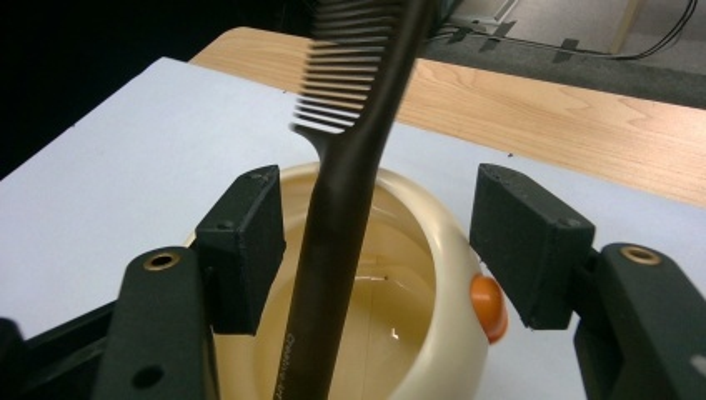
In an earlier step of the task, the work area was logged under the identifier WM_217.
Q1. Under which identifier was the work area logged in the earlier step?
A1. WM_217

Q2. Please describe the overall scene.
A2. A dark comb stands in a cream-coloured round container that has an orange protrusion on its side. The container rests on a white surface laid over a light wooden table, with the dark jaws of a gripper on either side. Cables and pieces of dark tape are visible on the grey floor in the background.

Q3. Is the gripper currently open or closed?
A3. The gripper is open, with a wide gap between its two jaws.

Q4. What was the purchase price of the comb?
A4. The photo cannot show its price.

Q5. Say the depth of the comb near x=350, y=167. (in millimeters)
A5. 88 millimetres.

